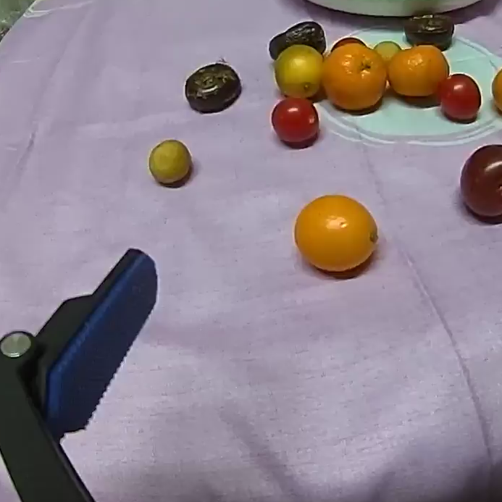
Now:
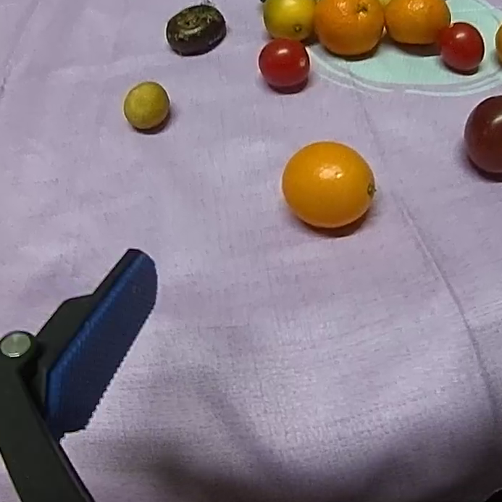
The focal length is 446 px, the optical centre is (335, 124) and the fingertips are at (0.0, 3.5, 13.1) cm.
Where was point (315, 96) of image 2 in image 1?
[324, 150]
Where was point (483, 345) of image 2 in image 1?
[473, 372]
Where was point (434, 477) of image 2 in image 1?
[431, 491]
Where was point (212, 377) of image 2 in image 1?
[233, 402]
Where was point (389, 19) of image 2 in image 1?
[391, 74]
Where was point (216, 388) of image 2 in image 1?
[236, 412]
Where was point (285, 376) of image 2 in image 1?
[297, 401]
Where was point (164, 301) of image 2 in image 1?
[190, 338]
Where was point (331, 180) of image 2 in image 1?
[336, 230]
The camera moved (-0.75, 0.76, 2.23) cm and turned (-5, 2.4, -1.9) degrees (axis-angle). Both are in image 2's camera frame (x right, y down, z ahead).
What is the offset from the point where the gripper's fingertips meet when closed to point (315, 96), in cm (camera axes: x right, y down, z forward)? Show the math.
Match in image 1: (324, 150)
Lens distortion: small
Without the rotation = (324, 150) rotated by (5, -2.4, 1.9) degrees = (305, 110)
Shift in y = 110 - 96 = 14 px
Pixels from centre = 110 - 124 = -14 px
Depth = (focal length × move down - pixels from centre × move ahead) / shift = (446 × 0.76 - (-14) × 2.23) / 14 = (338.96 - (-31.22)) / 14 = 370.18 / 14 = 26.4 cm
Right of the camera = (x - centre x) × depth / focal length = (315 - 335) × 26.4 / 446 = -1.2 cm
Down from the camera = (y - centre y) × depth / focal length = (96 - 124) × 26.4 / 446 = -1.7 cm
Offset = (right, down, depth) - fingertips = (-1.2, -1.7, 26.4) - (0.0, 3.5, 13.1) = (-1.2, -5.2, 13.3) cm
Between the fingers? no
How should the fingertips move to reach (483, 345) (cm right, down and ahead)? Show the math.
Match in image 1: (473, 372)
Lens distortion: noticeable, but triangulation still works here
Without the rotation = (473, 372) rotated by (5, -2.4, 1.9) degrees = (440, 325)
Shift in x = 440 - 483 = -43 px
Pixels from centre = 440 - 335 = 105 px
Depth = (focal length × move right - pixels from centre × move ahead) / shift = (446 × (-0.75) - 105 × 2.23) / (-43) = (-334.5 - 234.15) / (-43) = -568.65 / (-43) = 13.2 cm
Right of the camera ≈ 5.0 cm
Down from the camera ≈ 7.5 cm
Offset = (right, down, depth) - fingertips = (5.0, 7.5, 13.2) - (0.0, 3.5, 13.1) = (5.0, 4.0, 0.1) cm
Between the fingers? no
